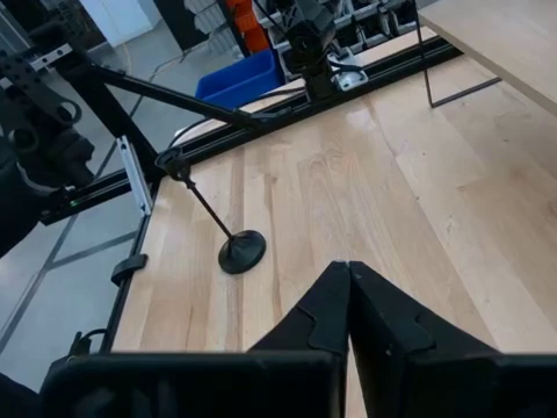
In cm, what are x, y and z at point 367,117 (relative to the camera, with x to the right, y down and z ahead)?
(15.0, -15.3, 62.2)

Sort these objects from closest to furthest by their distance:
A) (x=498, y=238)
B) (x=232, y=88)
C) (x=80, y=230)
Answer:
(x=498, y=238) → (x=232, y=88) → (x=80, y=230)

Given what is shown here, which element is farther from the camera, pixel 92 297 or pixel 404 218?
pixel 92 297

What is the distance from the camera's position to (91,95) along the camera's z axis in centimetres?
66.6

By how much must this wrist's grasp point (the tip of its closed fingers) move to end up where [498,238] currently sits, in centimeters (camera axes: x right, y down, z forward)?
(20.4, 1.1, 25.4)

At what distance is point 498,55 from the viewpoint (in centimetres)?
33.0

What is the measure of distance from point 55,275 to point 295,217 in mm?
2477

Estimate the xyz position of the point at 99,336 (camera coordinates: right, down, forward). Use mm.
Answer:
(-240, 171, 519)

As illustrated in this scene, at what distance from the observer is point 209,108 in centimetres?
69.5

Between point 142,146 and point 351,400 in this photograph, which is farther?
point 142,146

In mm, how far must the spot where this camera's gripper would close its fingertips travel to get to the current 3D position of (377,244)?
332

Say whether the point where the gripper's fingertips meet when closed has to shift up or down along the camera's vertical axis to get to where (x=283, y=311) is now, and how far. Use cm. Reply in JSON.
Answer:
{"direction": "down", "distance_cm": 9.5}

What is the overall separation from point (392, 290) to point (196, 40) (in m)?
4.960

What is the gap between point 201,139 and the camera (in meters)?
0.777

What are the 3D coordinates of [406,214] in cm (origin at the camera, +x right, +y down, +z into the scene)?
(15.4, 0.6, 43.8)

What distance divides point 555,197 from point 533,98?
14.2 cm

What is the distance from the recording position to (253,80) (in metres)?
2.360

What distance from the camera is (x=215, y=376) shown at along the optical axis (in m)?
0.035

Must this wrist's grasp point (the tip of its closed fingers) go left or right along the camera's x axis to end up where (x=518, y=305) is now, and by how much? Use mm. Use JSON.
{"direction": "right", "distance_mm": 190}

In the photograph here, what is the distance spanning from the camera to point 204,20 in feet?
8.614

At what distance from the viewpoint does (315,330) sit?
0.064 m

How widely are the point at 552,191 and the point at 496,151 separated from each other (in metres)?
0.093

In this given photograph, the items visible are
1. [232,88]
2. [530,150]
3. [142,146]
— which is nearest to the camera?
[530,150]

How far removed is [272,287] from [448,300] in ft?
0.653

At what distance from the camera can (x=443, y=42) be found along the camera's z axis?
66.1 centimetres

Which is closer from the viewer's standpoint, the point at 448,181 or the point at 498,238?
the point at 498,238
